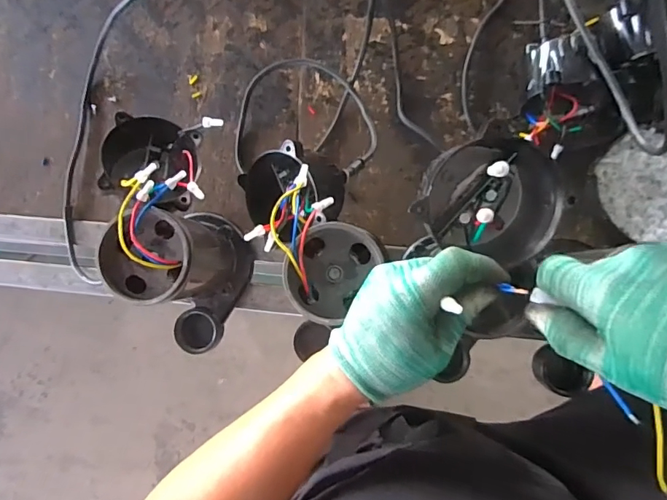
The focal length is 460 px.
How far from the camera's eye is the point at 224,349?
1325 millimetres

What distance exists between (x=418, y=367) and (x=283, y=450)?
0.117 m

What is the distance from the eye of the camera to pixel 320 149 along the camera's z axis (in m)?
0.596

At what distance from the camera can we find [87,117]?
609 mm

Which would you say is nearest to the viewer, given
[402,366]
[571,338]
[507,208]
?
[571,338]

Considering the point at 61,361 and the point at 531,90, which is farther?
the point at 61,361

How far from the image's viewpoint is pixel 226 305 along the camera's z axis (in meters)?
0.573

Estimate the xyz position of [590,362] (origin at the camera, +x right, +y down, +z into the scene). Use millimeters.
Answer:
(149, 66, 278)

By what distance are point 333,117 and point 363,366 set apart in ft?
1.226

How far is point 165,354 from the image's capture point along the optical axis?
1.333m

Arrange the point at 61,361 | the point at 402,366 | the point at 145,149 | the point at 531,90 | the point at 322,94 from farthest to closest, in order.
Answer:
the point at 61,361 → the point at 322,94 → the point at 531,90 → the point at 145,149 → the point at 402,366

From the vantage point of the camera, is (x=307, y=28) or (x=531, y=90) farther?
(x=307, y=28)

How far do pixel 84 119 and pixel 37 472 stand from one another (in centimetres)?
133.0

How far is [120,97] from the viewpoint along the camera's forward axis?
0.610 m

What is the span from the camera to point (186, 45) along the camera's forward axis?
611mm

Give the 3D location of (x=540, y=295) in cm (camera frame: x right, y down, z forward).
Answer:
(13.6, 3.0, 31.1)

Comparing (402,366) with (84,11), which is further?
(84,11)

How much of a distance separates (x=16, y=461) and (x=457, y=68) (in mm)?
1679

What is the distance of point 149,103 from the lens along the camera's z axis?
611 mm

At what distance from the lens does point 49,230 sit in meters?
0.603

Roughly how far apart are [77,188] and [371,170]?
402 millimetres

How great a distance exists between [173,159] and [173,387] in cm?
104.6

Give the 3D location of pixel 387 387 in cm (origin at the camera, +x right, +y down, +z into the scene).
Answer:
(3.8, 9.9, 33.1)
